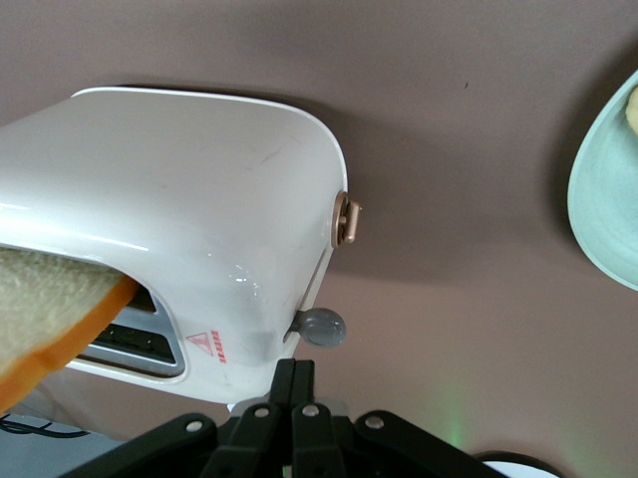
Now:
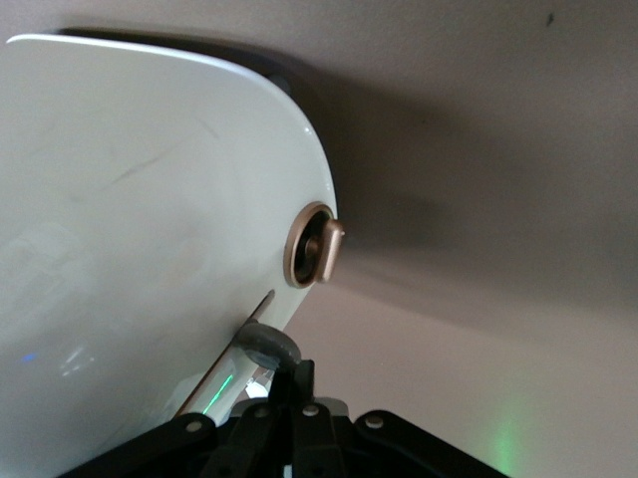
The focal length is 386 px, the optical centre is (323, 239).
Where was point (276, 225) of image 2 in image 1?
[329, 199]
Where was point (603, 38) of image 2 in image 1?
[489, 94]
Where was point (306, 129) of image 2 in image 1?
[335, 145]
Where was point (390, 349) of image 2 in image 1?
[367, 322]
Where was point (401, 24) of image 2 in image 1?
[391, 86]
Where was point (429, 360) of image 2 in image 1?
[398, 324]
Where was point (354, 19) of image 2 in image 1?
[364, 82]
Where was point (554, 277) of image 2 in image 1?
[479, 230]
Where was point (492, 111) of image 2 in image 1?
[440, 131]
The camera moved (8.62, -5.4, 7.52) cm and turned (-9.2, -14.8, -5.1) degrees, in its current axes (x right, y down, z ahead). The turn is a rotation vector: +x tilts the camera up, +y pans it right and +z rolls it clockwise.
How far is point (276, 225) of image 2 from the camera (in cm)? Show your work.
In image 1: (329, 199)
Lens distortion: small
Without the rotation = (329, 199) rotated by (9.2, 14.8, 5.1) degrees = (440, 137)
Disparity in x = 440 - 276 = 164 px
Pixels from centre = 440 - 323 = 117 px
Depth = (focal length * move right - pixels from centre * move ahead) / disparity = (386 * 8.62 - 117 * 7.52) / 164 = (3327.32 - 879.84) / 164 = 2447.48 / 164 = 14.9 cm
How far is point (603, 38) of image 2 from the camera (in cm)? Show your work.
In image 1: (489, 94)
Lens distortion: small
Without the rotation = (489, 94) rotated by (9.2, 14.8, 5.1) degrees = (668, 8)
Disparity in x = 668 - 603 = 65 px
Pixels from centre = 668 - 323 = 345 px
Depth = (focal length * move right - pixels from centre * move ahead) / disparity = (386 * 8.62 - 345 * 7.52) / 65 = (3327.32 - 2594.4) / 65 = 732.92 / 65 = 11.3 cm
